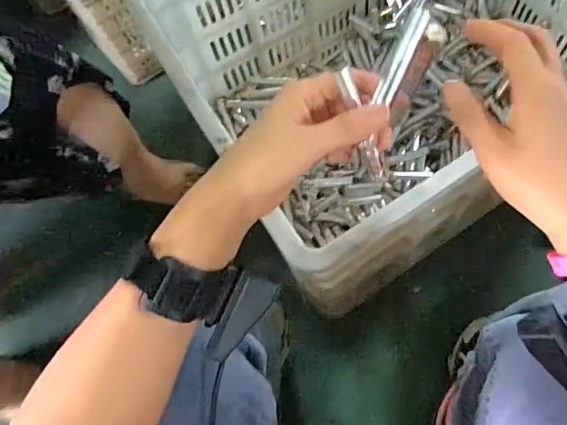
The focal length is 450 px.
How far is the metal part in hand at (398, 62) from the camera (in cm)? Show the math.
Endpoints: (423, 8), (380, 104)
True size ≈ 6.7 cm
Size in pixels = sqrt((423 - 380)^2 + (104 - 8)^2) = 105 px
Depth = focal length * true size / size in pixels = 450 * 6.7 / 105 = 28.7 cm
